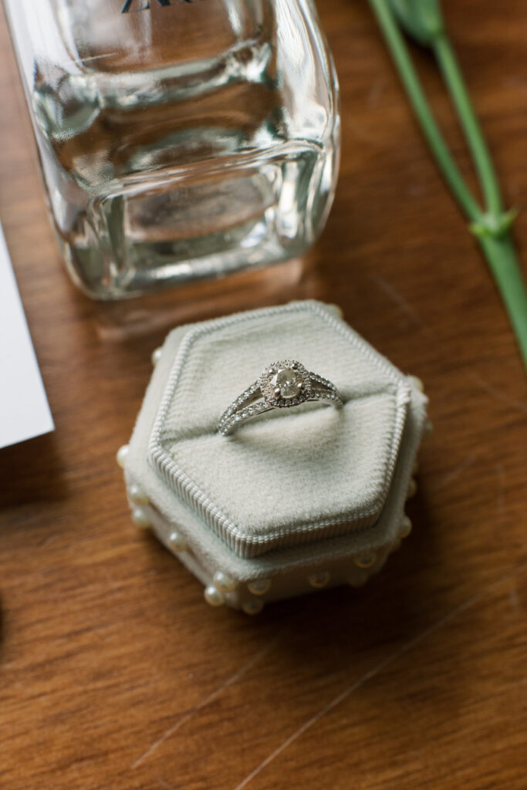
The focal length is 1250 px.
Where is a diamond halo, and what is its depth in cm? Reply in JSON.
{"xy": [285, 384], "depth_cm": 20.8}
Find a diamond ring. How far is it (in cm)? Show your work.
Pixel: (278, 394)
Opposite edges: (220, 418), (325, 379)
Size in pixels = sqrt((325 - 220)^2 + (418 - 379)^2) = 112 px
True size: about 1.9 cm
Depth = focal length * true size / size in pixels = 1250 * 1.9 / 112 = 21.2 cm
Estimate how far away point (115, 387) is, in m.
0.243
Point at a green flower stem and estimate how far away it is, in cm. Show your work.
Pixel: (468, 123)
Opposite edges: (438, 35), (498, 214)
Size in pixels = sqrt((498 - 438)^2 + (214 - 35)^2) = 189 px
True size: about 4.1 cm
Depth = focal length * true size / size in pixels = 1250 * 4.1 / 189 = 27.1 cm
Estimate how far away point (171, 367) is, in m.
0.222
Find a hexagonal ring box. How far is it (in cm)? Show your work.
Pixel: (276, 457)
Opposite edges: (136, 524), (419, 384)
Size in pixels = sqrt((419 - 136)^2 + (524 - 384)^2) = 316 px
True size: about 5.4 cm
Depth = focal length * true size / size in pixels = 1250 * 5.4 / 316 = 21.4 cm
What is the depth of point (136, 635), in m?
0.224
